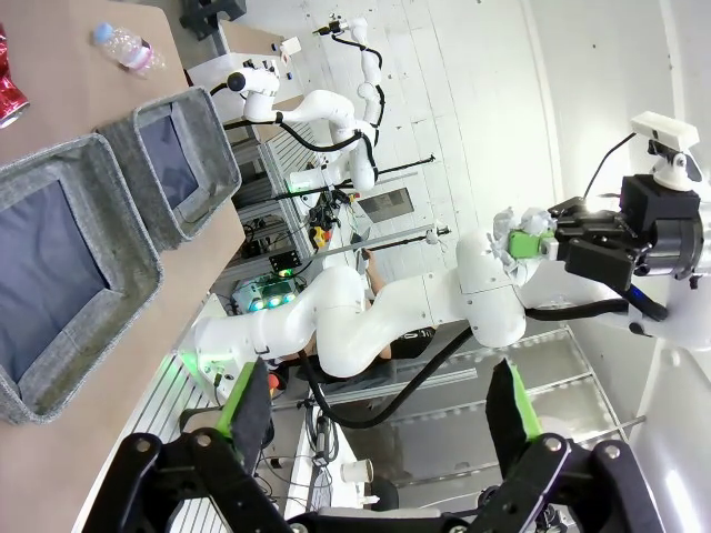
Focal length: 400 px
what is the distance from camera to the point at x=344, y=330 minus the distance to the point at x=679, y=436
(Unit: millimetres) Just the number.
-1088
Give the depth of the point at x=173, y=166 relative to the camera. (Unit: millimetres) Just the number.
687
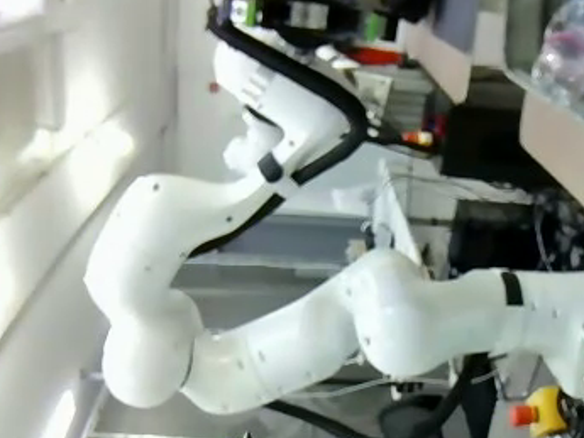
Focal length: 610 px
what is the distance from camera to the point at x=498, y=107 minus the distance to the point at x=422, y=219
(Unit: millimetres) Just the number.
-1275
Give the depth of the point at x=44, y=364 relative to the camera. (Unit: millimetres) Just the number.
3236
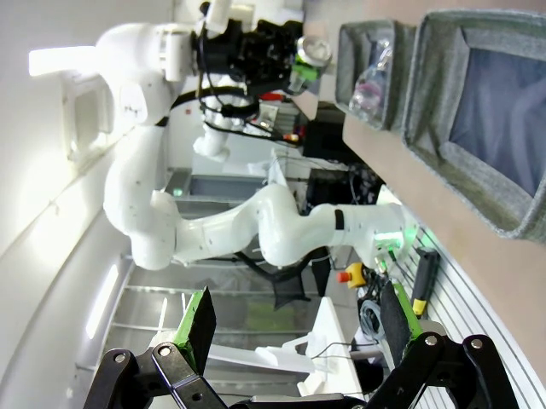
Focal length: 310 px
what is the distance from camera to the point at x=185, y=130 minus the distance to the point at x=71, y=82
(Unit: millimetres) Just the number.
3384
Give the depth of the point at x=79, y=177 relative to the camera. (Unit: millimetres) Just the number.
2465
